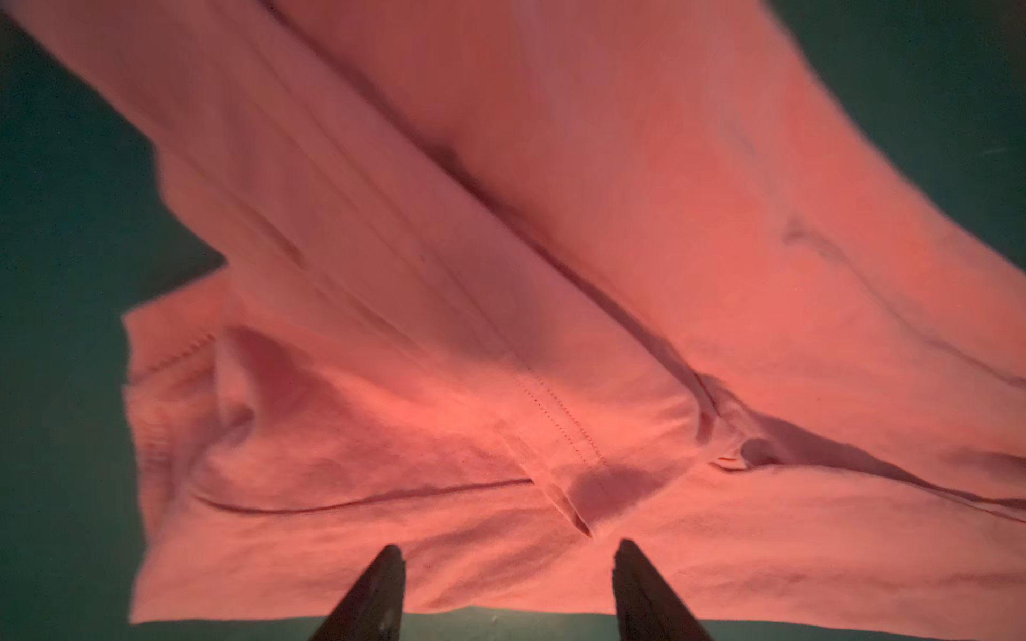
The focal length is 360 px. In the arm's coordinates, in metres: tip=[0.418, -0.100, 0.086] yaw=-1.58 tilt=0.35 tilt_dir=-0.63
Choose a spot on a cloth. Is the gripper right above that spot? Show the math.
Cloth: at (589, 303)
Where the gripper would land: (475, 442)
Error right in the picture ≈ 0.043 m
Error up in the picture ≈ 0.053 m
Picture right, in the arm's axes = (cos(yaw), sin(yaw)) = (cos(-1.58), sin(-1.58)) = (-0.009, -1.000)
Picture up, in the arm's axes = (-sin(yaw), cos(yaw)) = (1.000, -0.009)
Move = error right * picture right + error up * picture up = 0.043 * (-0.009, -1.000) + 0.053 * (1.000, -0.009) = (0.053, -0.043) m
Goal = tip + move = (0.418, -0.100) + (0.053, -0.043) = (0.471, -0.143) m
Length of the move = sqrt(0.053^2 + (-0.043)^2) = 0.068 m
Lined up (within 0.02 m)? 0.068 >= 0.02, so no
